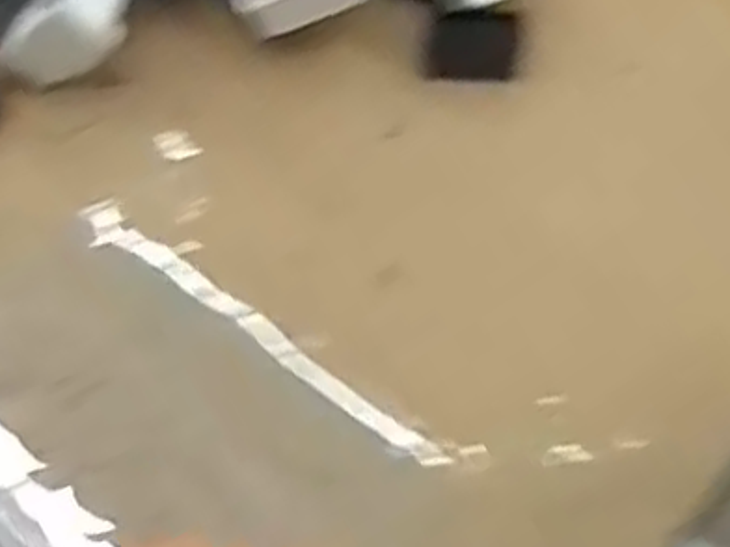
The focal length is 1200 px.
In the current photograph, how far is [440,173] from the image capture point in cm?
55.6

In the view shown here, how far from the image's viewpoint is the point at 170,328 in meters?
0.47

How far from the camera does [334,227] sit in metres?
0.53

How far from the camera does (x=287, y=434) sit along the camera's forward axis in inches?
17.95

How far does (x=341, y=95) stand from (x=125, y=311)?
0.517 feet

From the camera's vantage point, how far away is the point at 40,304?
0.48 meters

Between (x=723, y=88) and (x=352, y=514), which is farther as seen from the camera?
(x=723, y=88)

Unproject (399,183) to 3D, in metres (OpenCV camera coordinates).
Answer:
(0.015, -0.041, 0.547)

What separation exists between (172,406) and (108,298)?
5.8cm

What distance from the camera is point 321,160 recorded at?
21.43 inches

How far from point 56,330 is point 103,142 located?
0.10 metres

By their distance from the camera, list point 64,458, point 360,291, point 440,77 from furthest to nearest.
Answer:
point 440,77, point 360,291, point 64,458

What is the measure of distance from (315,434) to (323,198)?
4.87 inches

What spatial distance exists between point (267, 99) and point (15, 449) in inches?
8.13

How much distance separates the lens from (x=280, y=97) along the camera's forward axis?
56.1cm

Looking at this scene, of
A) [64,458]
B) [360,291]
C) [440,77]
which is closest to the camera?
[64,458]

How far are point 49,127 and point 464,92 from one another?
0.20 meters

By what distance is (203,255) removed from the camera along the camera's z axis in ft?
1.67

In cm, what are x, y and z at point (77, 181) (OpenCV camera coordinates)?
(-12.7, -4.1, 52.0)

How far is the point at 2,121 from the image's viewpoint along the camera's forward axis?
1.756ft

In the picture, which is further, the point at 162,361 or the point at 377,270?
the point at 377,270

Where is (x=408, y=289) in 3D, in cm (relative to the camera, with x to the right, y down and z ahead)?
(1.9, 0.7, 52.5)

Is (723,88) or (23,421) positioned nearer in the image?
(23,421)
